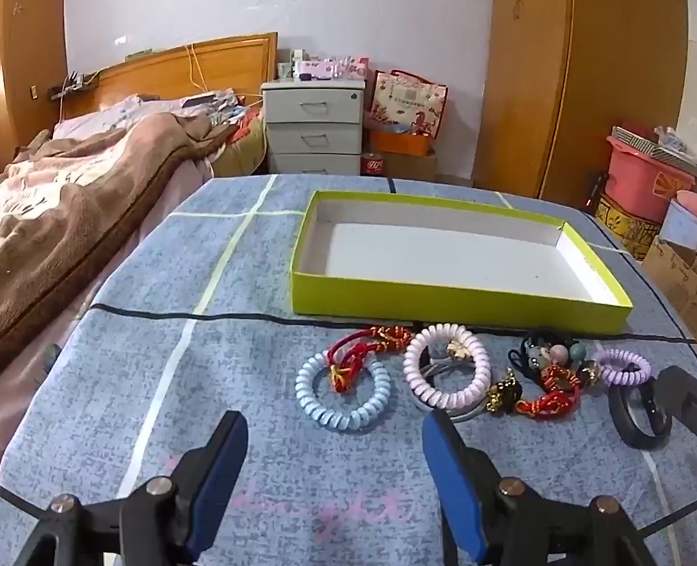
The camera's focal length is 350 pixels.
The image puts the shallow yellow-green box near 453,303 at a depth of 9 inches.
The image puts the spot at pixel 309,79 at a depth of 52 inches.
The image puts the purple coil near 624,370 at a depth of 7 inches.
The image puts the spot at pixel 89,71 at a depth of 56 inches.
